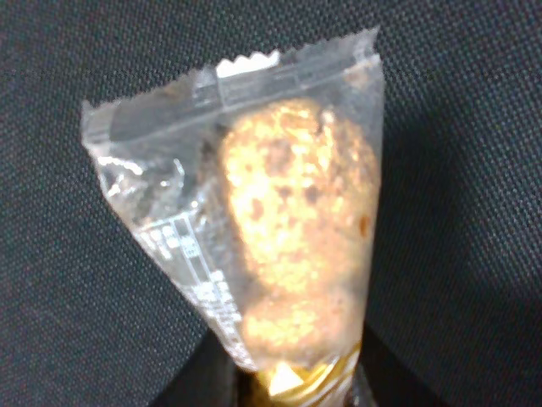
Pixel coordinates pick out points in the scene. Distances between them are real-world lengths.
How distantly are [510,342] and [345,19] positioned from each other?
0.122 m

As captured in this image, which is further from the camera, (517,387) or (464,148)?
(517,387)

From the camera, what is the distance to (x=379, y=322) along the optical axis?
18.1 centimetres

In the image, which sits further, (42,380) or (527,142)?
(42,380)

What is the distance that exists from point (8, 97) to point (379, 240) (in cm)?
12.9

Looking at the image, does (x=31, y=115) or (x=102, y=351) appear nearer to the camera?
(x=31, y=115)

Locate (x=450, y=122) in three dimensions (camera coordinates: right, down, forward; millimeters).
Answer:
(54, -25, 159)

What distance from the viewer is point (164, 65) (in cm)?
16.1

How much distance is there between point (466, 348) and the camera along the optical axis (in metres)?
0.182

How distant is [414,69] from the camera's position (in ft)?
0.509

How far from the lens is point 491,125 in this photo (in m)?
0.158

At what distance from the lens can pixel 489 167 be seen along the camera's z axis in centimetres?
16.2

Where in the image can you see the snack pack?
(288, 238)

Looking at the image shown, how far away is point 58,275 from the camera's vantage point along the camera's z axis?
0.186 m

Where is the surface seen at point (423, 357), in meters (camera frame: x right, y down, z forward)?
(0.053, 0.054, 0.184)

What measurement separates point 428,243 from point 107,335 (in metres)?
0.120

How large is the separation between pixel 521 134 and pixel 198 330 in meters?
0.126

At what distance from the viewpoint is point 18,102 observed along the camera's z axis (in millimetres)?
168
